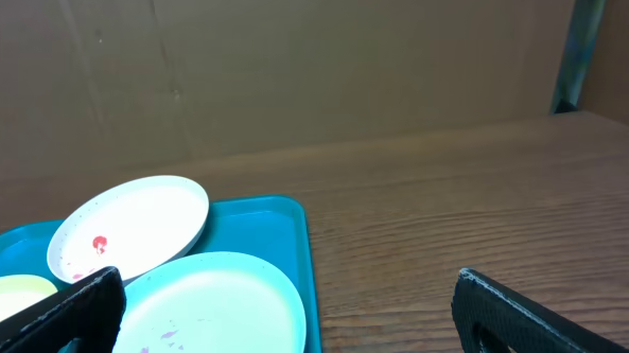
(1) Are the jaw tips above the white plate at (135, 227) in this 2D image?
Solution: No.
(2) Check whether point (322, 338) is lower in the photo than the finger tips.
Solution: Yes.
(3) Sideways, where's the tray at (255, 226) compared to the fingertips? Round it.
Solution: Left by 4 centimetres.
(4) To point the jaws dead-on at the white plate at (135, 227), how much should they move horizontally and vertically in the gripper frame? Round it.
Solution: Left by 20 centimetres; down by 19 centimetres.
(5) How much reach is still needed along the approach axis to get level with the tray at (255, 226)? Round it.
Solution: 28 centimetres.
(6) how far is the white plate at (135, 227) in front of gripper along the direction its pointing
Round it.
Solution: 29 centimetres.
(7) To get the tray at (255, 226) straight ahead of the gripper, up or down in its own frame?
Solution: Down.
